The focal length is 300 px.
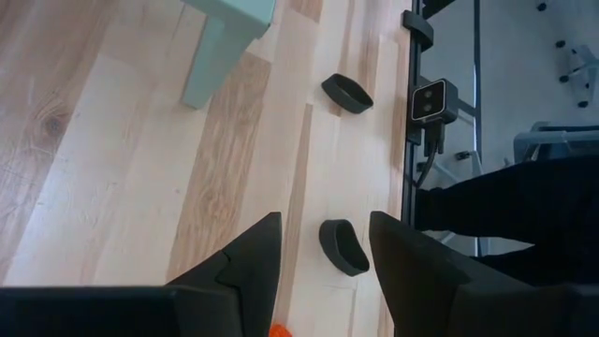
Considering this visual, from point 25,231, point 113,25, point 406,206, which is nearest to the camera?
point 25,231

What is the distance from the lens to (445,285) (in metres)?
0.061

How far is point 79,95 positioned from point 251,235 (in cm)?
20.6

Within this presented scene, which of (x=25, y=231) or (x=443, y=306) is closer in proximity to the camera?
(x=443, y=306)

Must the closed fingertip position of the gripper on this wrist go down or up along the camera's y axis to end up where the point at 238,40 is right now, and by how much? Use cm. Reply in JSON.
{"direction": "up", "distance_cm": 8.6}

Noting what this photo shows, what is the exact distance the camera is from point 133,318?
36mm

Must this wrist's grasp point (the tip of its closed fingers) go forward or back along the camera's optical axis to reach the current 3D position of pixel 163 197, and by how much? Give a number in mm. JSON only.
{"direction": "forward", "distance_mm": 119}

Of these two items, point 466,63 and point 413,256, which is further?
point 466,63

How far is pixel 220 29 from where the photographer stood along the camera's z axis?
0.147 meters

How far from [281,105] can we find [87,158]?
0.540 feet

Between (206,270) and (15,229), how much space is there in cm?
19.7

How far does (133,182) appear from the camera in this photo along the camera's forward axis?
22.0 centimetres

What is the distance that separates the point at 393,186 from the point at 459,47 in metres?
2.176

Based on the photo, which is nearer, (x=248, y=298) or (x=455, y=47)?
(x=248, y=298)

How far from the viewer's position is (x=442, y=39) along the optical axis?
6.543ft

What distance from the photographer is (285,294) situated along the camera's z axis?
0.262 m

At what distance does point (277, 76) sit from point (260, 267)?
0.255 metres

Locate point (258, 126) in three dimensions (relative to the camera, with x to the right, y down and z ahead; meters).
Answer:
(-0.039, -0.041, 0.278)

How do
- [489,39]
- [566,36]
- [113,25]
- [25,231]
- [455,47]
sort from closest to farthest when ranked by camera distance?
1. [25,231]
2. [113,25]
3. [455,47]
4. [489,39]
5. [566,36]

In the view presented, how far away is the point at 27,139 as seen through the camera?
195 millimetres

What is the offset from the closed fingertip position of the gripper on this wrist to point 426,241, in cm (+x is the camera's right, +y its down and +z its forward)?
(2.3, -0.1, -3.0)

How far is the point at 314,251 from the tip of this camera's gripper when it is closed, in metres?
0.183

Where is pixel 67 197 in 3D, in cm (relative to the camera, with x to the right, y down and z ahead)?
(-15.5, 1.8, 19.9)

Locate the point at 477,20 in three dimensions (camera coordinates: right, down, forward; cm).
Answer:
(133.7, -114.7, 227.2)

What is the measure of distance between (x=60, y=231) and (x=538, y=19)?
3861 mm

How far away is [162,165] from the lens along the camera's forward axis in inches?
9.13

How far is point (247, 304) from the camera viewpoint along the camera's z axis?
6.2cm
